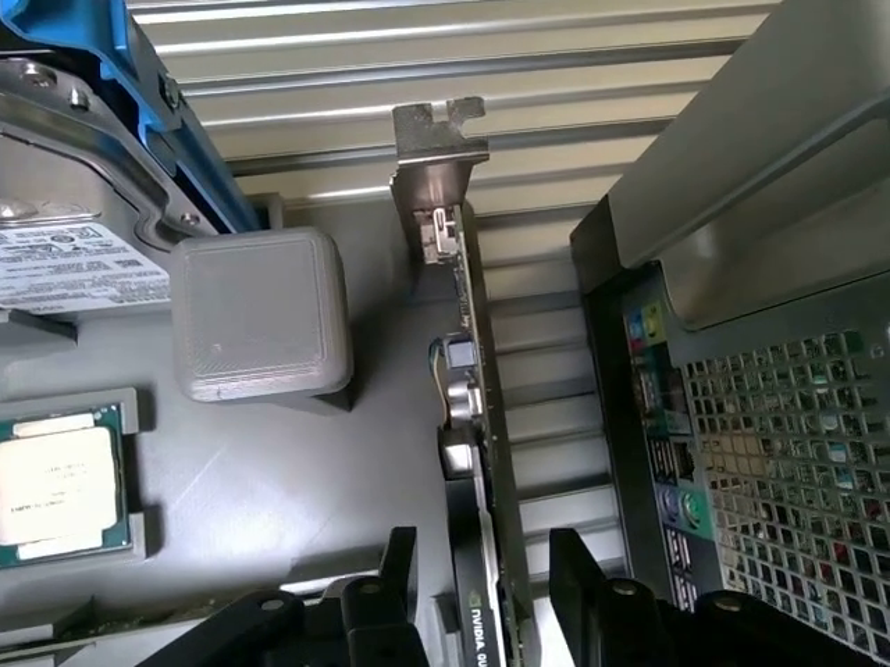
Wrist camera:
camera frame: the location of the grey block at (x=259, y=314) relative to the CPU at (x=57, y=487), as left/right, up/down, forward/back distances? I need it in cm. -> right: 11.2, up: 5.8, back: 11.0
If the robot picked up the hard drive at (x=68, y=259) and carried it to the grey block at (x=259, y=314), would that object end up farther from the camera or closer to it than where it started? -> closer
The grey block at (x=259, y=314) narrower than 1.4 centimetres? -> nope
